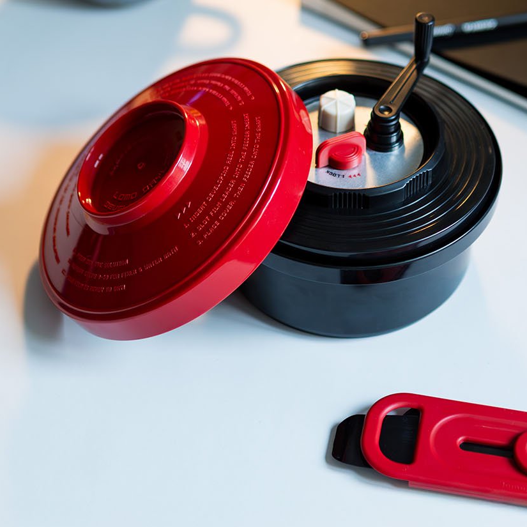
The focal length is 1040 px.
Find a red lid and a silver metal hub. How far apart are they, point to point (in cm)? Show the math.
Red lid: at (175, 199), depth ≈ 41.0 cm
Silver metal hub: at (372, 158), depth ≈ 44.3 cm
Offset across the image ≈ 8.1 cm
Depth offset = 44.3 − 41.0 = 3.3 cm
Distance = √(offset across the image² + depth offset²) = √(8.1² + 3.3²) = 8.7 cm
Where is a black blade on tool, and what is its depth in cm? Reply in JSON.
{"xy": [388, 441], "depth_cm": 41.1}
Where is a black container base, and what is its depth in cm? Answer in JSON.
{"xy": [352, 299], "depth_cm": 42.6}
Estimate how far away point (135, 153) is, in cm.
44.6
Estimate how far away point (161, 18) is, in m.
0.63
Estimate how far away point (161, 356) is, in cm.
44.4
